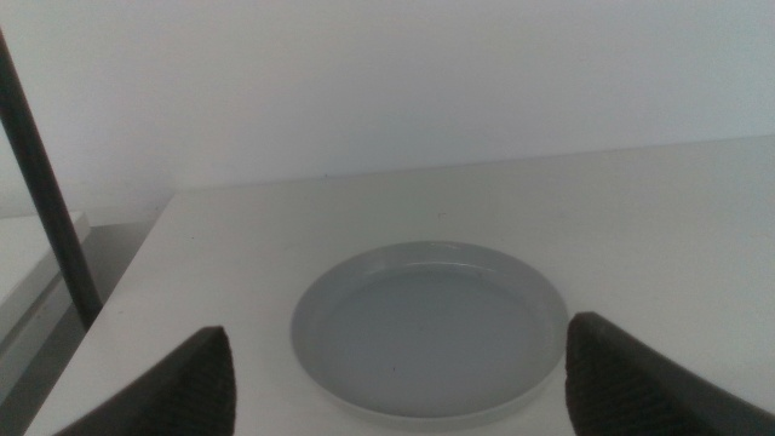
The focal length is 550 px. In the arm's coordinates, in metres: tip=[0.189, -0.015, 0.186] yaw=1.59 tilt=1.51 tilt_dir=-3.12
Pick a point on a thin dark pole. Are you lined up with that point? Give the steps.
Thin dark pole: pixel (45, 193)
Spot straight below the gripper: below the image
Offset right in the image: about -0.254 m
Offset up in the image: about 0.276 m
Image right, in the arm's axes = (cos(yaw), sin(yaw)) = (cos(1.59), sin(1.59)) = (-0.019, 1.000)
Image up, in the arm's axes = (-sin(yaw), cos(yaw)) = (-1.000, -0.019)
Move = offset right * image right + offset up * image up = -0.254 * (-0.019, 1.000) + 0.276 * (-1.000, -0.019) = (-0.271, -0.259) m
New position = tip + move = (0.189, -0.015) + (-0.271, -0.259) = (-0.082, -0.274) m
Distance to move = sqrt((-0.271)^2 + (-0.259)^2) = 0.375 m
Lined up (within 0.02 m)? 0.375 >= 0.02, so no
